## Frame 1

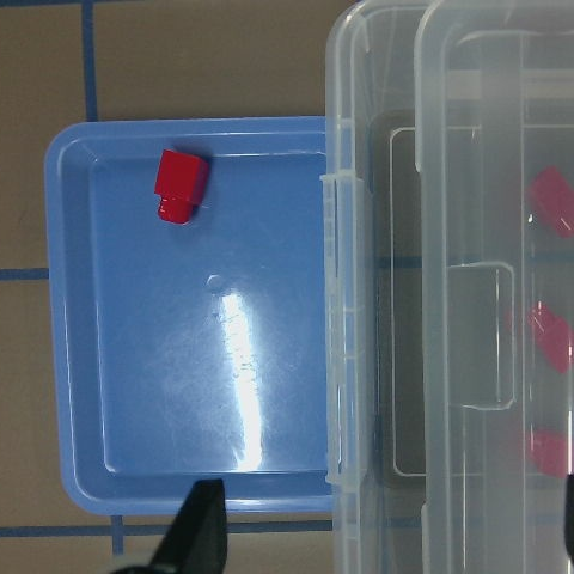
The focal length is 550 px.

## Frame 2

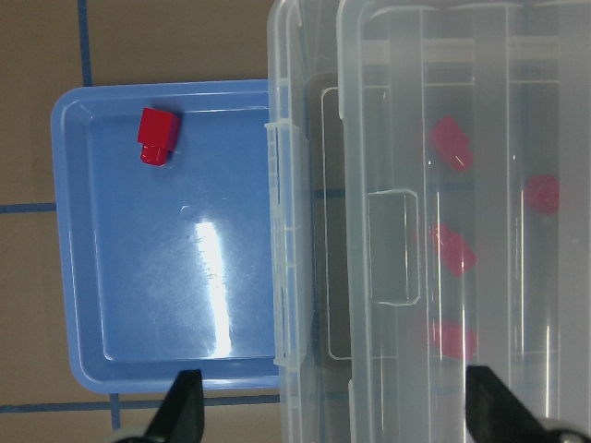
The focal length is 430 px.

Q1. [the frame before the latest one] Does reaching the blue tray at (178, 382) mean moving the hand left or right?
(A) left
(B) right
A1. A

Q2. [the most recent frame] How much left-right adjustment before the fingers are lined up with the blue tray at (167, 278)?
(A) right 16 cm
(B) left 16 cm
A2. B

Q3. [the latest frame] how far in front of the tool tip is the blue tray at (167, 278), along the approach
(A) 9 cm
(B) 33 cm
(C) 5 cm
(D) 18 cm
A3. B

